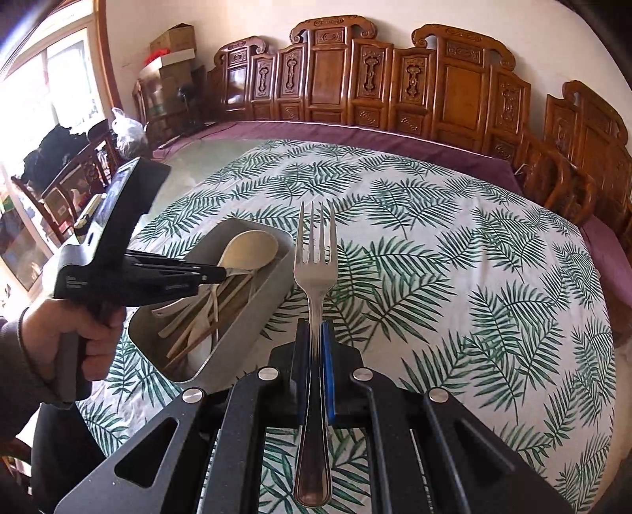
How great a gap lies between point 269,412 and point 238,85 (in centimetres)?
187.0

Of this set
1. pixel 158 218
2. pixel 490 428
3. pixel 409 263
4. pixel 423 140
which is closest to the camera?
pixel 490 428

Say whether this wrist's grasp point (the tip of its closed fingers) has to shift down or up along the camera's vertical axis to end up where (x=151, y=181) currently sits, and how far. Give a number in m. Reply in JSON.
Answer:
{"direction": "up", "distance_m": 0.095}

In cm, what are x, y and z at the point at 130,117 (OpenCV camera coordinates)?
(-148.6, -120.8, 125.2)

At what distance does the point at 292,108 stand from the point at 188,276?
1.428 m

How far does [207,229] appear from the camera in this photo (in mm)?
396

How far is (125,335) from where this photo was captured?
0.257 m

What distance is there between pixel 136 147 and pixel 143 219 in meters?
1.425

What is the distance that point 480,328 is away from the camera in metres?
0.235

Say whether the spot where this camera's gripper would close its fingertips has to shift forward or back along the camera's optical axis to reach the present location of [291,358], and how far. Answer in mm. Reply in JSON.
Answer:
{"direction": "back", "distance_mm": 36}

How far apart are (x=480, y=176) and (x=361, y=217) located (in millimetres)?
681

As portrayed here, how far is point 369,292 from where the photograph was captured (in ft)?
0.936

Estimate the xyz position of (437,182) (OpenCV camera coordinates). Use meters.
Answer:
(0.267, -0.184, 0.458)

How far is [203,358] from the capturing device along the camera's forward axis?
0.770 ft

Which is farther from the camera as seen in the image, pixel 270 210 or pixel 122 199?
pixel 270 210

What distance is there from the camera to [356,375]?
0.257ft

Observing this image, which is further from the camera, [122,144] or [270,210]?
[122,144]

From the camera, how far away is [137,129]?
1.230 metres

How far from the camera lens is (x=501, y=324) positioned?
0.760 ft

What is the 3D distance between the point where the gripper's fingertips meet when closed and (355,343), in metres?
0.129

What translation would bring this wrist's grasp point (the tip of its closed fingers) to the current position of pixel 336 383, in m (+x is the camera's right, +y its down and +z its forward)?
(0.006, 0.004, -0.052)

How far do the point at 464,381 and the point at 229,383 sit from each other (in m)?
0.245

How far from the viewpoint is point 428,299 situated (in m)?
0.269

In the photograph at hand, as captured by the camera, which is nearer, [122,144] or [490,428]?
[490,428]

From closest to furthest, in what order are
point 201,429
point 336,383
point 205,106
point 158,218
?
point 201,429
point 336,383
point 158,218
point 205,106

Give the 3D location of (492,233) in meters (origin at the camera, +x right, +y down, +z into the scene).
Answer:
(0.313, -0.059, 0.343)

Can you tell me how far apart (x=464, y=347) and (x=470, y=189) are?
0.386 meters
